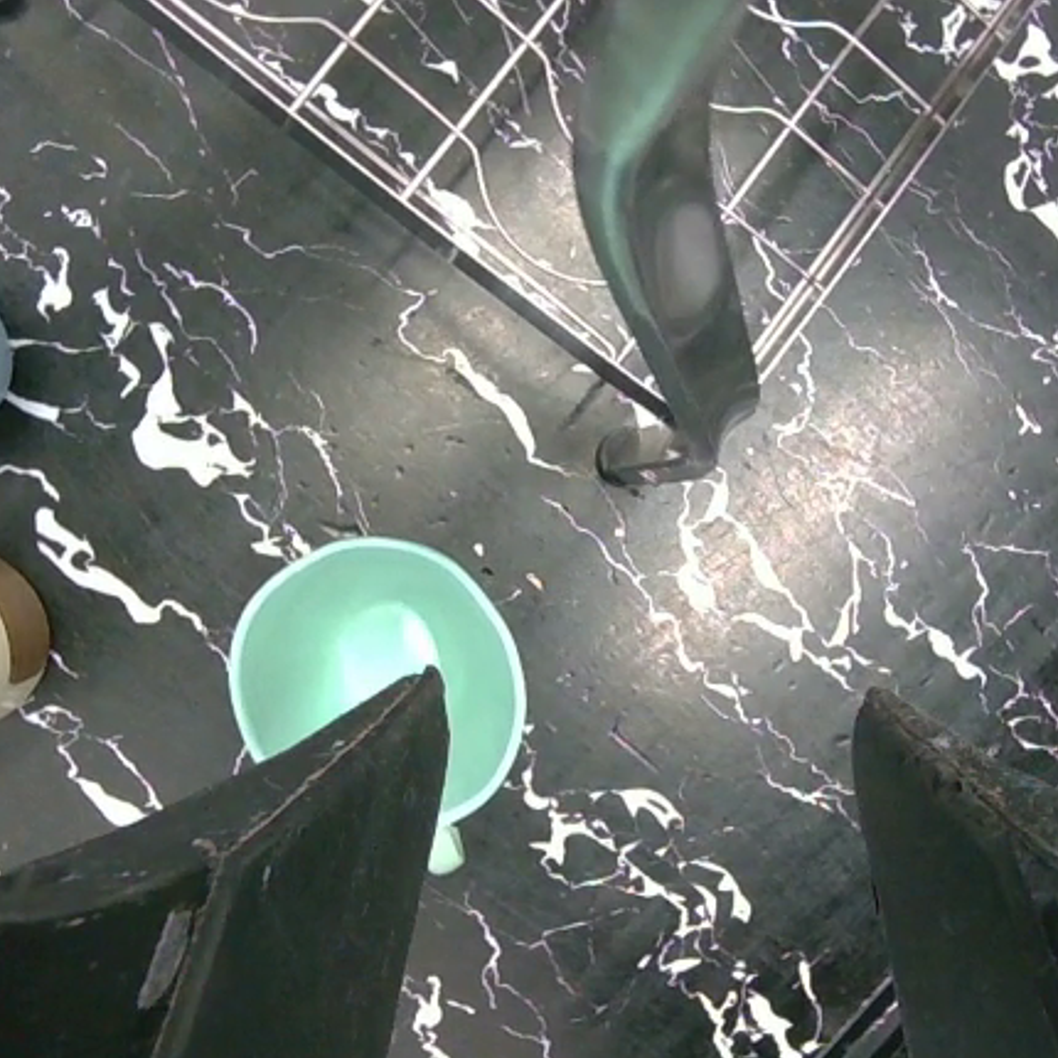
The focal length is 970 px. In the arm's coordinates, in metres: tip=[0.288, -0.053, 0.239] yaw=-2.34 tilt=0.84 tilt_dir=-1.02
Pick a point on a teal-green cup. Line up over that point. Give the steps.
Teal-green cup: pixel (360, 616)
Where the gripper would land: (503, 601)
Gap right in the picture: about -0.052 m
Gap up in the picture: about -0.004 m
Picture right, in the arm's axes = (cos(yaw), sin(yaw)) = (cos(-2.34), sin(-2.34)) = (-0.696, -0.718)
Picture up, in the arm's axes = (-sin(yaw), cos(yaw)) = (0.718, -0.696)
Move = gap right * picture right + gap up * picture up = -0.052 * (-0.696, -0.718) + (-0.004) * (0.718, -0.696) = (0.033, 0.040) m
Target = tip + move = (0.288, -0.053) + (0.033, 0.040) = (0.321, -0.013) m
Length of the move = sqrt(0.033^2 + 0.040^2) = 0.052 m
Lined up already (within 0.02 m)? 0.052 >= 0.02, so no
